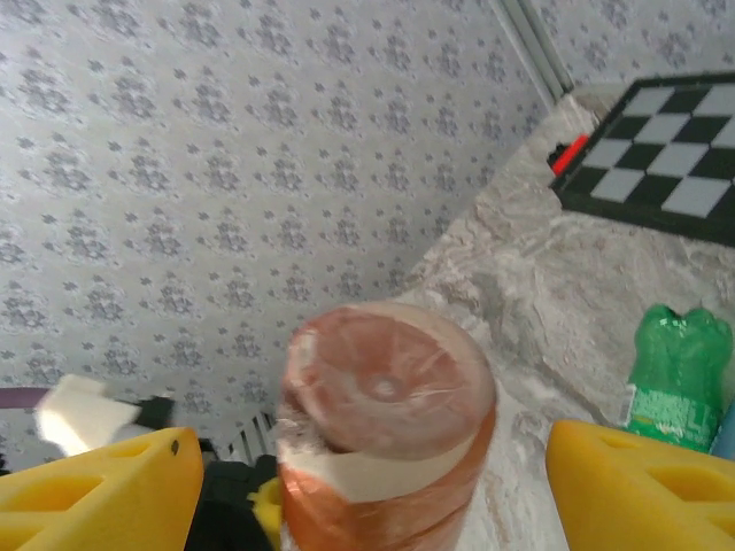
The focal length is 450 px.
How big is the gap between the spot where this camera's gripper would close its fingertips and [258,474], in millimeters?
123

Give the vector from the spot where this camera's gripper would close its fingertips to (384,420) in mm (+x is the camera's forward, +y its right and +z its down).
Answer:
(0, 2, -5)

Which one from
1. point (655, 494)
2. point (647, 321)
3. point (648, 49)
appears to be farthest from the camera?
point (648, 49)

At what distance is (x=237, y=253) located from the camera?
630 mm

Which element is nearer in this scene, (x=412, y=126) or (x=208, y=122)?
(x=208, y=122)

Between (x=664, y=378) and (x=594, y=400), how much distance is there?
9.3 centimetres

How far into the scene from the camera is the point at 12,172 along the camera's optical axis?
1.627 ft

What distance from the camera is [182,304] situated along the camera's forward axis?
622 mm

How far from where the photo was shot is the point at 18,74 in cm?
47.0

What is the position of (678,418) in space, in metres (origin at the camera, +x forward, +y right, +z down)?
(0.301, 0.210, 0.097)

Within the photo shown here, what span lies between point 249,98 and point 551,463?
57.7 centimetres

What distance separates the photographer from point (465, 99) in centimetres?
69.3

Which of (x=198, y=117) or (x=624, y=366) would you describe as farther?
(x=198, y=117)

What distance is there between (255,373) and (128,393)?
18.0 centimetres

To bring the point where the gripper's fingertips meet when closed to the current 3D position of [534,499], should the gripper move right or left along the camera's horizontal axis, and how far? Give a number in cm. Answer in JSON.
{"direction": "right", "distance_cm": 14.2}

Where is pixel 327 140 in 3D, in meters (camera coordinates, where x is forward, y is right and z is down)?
(0.629, -0.058, -0.190)

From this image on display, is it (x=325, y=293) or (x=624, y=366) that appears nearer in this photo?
(x=624, y=366)

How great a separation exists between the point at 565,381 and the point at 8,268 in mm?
632

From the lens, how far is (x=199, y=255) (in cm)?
61.0

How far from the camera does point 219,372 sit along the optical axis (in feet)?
2.236

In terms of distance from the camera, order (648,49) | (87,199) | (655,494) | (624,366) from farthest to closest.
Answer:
(648,49) → (87,199) → (624,366) → (655,494)

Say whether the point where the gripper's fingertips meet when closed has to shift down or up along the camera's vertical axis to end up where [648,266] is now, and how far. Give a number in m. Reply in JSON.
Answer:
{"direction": "up", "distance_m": 0.044}

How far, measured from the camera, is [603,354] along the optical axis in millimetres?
419

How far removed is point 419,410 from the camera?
9.5 cm

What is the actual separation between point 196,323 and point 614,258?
1.773ft

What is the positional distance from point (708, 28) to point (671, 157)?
0.183 metres

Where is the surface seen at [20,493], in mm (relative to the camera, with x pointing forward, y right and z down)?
(66, -52, 32)
